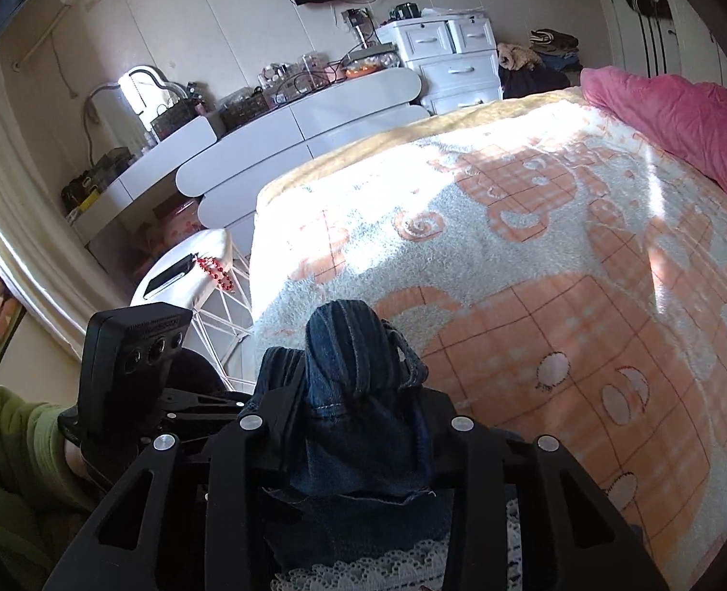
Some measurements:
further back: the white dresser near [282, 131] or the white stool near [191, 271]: the white dresser
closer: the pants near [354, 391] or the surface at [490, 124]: the pants near [354, 391]
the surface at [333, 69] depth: 116.2 cm
